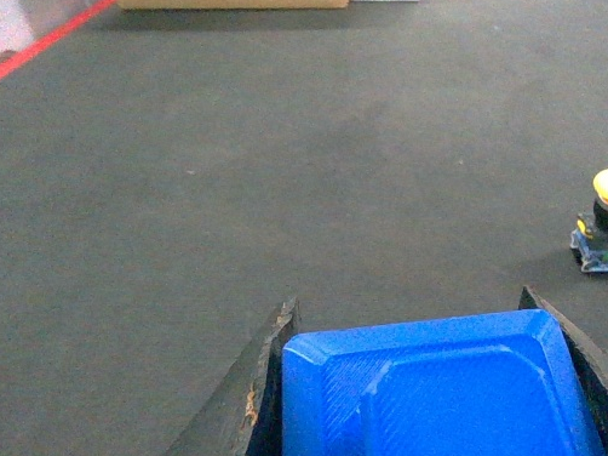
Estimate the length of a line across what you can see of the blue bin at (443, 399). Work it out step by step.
Physical size ~ 4.4 cm
Endpoints: (284, 399), (583, 399)
Size in the image = 583 - 284 = 299 px
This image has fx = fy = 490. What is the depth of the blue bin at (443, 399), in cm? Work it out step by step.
Distance = focal length * physical size / size in the image = 490 * 4.4 / 299 = 7.2 cm
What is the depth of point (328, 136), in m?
0.575
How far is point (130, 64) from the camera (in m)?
0.766
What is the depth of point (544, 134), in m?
0.569
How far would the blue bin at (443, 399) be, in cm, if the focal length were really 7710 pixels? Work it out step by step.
Distance = focal length * physical size / size in the image = 7710 * 4.4 / 299 = 113.5 cm
